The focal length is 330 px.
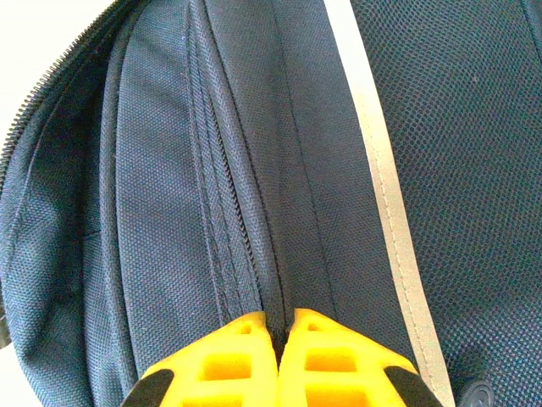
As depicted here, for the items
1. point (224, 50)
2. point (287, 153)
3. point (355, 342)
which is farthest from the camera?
point (287, 153)

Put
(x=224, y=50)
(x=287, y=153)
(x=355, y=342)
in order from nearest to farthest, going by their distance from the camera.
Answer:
(x=355, y=342), (x=224, y=50), (x=287, y=153)

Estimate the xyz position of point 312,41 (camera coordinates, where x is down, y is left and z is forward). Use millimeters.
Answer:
(-64, -15, 131)

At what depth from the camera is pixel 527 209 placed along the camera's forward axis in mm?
139

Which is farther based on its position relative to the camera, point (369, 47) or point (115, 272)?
point (369, 47)

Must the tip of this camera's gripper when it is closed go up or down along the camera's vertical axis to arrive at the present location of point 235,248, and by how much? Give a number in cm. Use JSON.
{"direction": "up", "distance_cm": 2.3}

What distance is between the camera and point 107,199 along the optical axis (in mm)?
116

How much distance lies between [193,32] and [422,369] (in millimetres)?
137

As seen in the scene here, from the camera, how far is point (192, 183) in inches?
4.53

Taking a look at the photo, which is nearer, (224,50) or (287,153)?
(224,50)

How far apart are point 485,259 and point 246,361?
109 mm

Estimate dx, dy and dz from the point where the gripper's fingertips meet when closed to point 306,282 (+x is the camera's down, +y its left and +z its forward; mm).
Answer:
(-8, -10, 20)

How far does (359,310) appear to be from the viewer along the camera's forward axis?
0.12m

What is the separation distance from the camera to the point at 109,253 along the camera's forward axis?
4.46 inches

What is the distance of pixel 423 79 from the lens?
13.3cm

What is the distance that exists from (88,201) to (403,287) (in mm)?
126

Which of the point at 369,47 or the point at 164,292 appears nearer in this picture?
the point at 164,292

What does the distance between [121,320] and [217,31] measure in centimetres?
9.6

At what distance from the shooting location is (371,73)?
0.429ft

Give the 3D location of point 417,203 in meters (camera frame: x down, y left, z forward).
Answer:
(0.000, -0.056, 0.128)

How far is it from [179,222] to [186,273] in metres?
0.02

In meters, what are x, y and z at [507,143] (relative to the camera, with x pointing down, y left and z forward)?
(-0.026, -0.101, 0.142)

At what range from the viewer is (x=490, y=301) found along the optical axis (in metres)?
0.13

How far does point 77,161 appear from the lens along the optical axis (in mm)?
129

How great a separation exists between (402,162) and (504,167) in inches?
1.94

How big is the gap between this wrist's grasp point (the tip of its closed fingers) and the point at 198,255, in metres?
0.04

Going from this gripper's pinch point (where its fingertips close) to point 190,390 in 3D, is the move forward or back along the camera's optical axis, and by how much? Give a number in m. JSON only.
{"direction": "back", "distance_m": 0.036}
